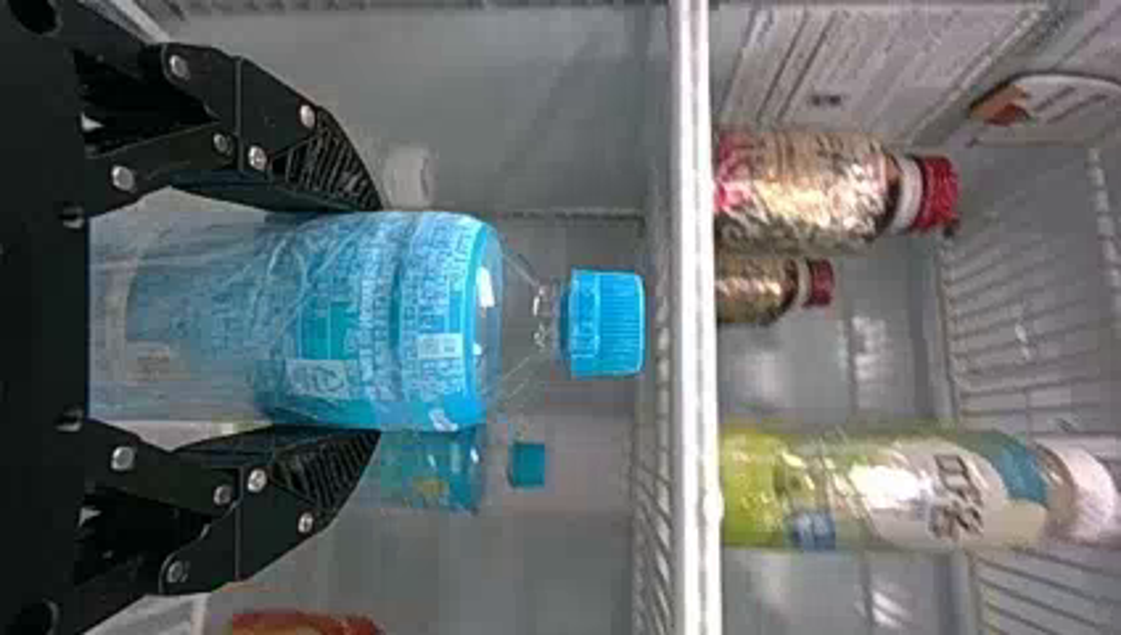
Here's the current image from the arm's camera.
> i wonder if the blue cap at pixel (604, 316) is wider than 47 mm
no
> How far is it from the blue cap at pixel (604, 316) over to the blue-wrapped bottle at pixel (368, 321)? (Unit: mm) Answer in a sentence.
The real-world distance between the blue cap at pixel (604, 316) and the blue-wrapped bottle at pixel (368, 321) is approximately 68 mm.
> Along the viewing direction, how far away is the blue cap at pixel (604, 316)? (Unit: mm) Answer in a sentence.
The camera is separated from the blue cap at pixel (604, 316) by 175 mm.
